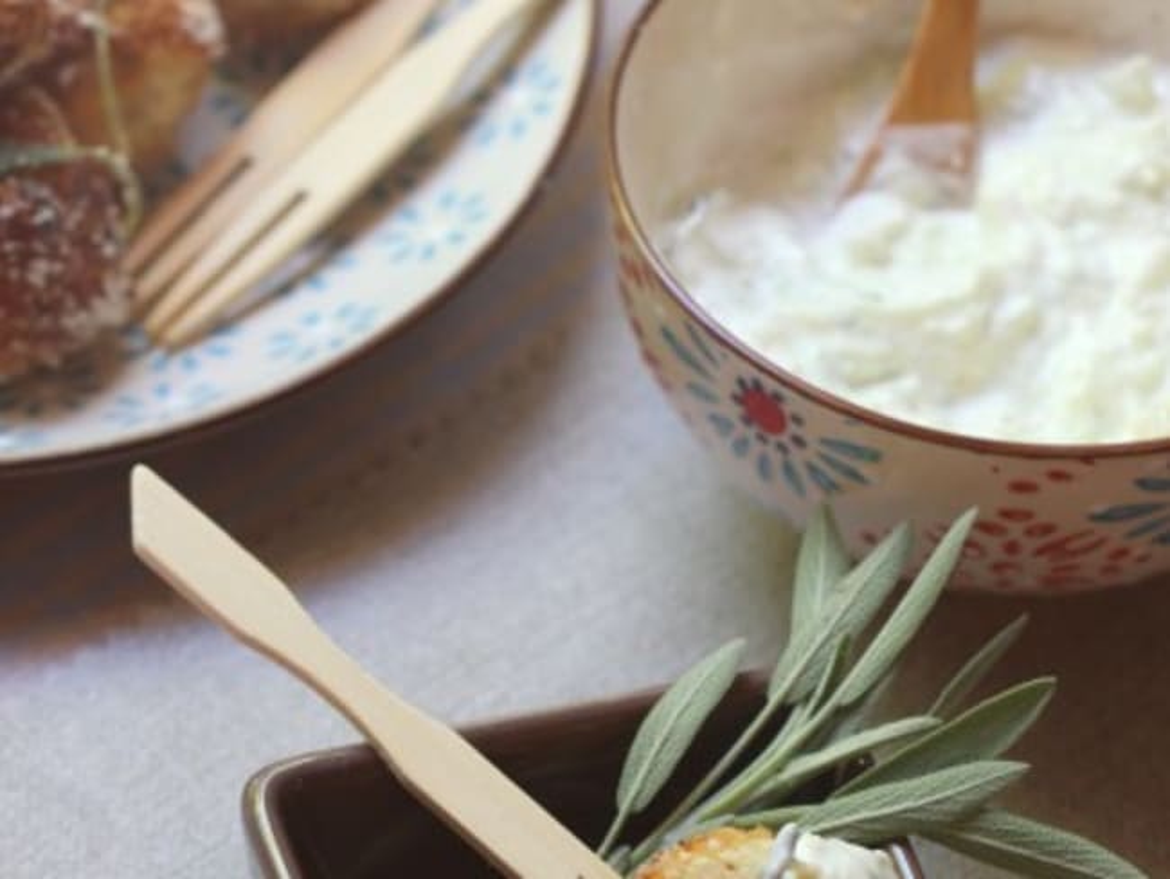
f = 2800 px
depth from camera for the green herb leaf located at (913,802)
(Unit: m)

about 0.447 m

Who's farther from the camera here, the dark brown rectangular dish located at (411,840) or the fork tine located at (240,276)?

the fork tine

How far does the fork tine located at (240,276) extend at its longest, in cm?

about 4.4 cm

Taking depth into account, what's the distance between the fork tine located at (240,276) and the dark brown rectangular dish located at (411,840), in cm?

about 18.0 cm

